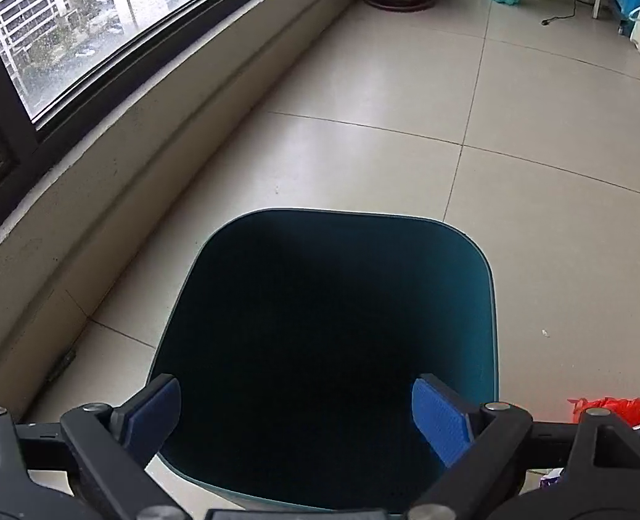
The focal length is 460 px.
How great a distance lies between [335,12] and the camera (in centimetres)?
144.8

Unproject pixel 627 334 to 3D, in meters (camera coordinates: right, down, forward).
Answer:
(0.449, 0.105, 0.553)

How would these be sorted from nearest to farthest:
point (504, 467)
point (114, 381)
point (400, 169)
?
point (504, 467) → point (114, 381) → point (400, 169)

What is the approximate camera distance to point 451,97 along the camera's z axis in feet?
3.383

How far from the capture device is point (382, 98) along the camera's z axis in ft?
3.401

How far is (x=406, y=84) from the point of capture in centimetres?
107.7

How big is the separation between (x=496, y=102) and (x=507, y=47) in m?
0.384

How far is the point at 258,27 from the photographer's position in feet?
3.458

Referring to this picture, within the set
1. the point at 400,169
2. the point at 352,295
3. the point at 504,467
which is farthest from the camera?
the point at 400,169

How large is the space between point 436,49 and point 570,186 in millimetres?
677

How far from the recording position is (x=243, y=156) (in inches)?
35.38

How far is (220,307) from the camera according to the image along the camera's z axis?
37.7cm

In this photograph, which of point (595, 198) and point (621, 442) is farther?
point (595, 198)

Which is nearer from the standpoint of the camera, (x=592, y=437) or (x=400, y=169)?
(x=592, y=437)

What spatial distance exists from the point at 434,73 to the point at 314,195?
584 millimetres

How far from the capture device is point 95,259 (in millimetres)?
668

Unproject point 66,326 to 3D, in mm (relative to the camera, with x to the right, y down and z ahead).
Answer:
(-386, 100, 616)

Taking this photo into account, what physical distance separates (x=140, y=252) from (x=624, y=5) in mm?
2000

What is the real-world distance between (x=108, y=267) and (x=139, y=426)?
2.178ft

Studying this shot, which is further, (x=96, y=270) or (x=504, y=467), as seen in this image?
(x=96, y=270)

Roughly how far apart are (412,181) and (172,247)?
43.8 cm

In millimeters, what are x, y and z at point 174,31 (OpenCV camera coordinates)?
(-299, -478, 835)

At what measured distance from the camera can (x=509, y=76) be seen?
1097mm
